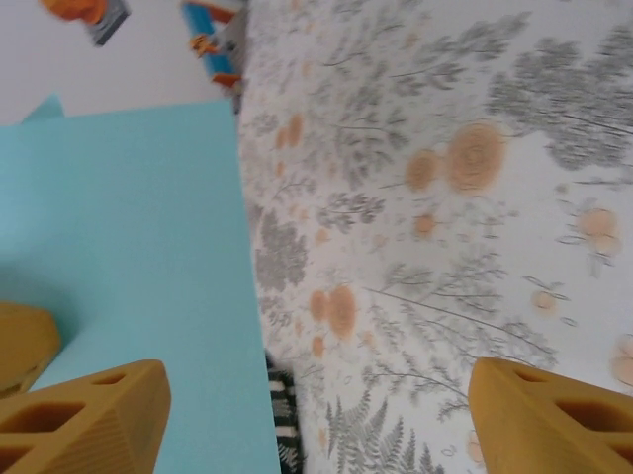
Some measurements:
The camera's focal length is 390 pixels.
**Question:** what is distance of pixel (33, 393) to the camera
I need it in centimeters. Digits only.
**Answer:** 7.4

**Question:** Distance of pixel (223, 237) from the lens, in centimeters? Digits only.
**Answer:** 15.1

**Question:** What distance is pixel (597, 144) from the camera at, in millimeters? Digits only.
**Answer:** 167

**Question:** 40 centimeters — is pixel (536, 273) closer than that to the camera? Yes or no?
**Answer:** yes

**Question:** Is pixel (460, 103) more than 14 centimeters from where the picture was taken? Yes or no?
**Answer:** yes

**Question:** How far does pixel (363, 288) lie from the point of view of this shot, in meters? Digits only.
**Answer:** 0.312

